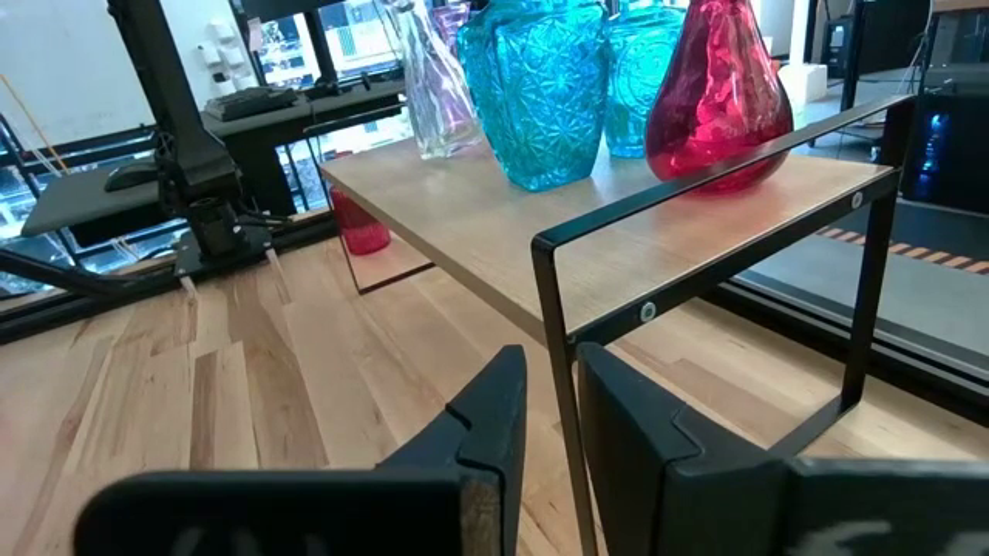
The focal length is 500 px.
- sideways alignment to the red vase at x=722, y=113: 88 mm right
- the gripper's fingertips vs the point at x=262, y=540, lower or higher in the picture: higher
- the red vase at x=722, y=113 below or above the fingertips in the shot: above
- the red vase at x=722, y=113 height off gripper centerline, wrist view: 46 mm up
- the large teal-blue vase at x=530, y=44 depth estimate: 255 mm
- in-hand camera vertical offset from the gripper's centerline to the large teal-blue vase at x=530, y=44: 78 mm up
